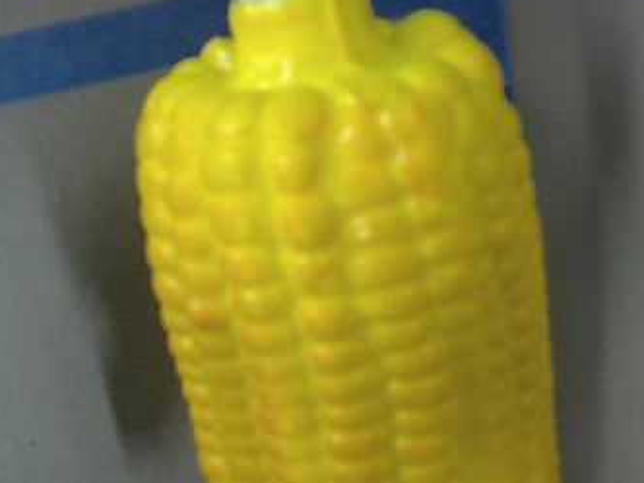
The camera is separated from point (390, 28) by 4.4 in.
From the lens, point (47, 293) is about 5.7 in away.
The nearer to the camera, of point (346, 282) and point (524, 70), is point (346, 282).
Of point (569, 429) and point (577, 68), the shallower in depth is point (577, 68).
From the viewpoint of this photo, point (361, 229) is 3.9 in away.
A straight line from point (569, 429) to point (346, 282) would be 3.4 in long.
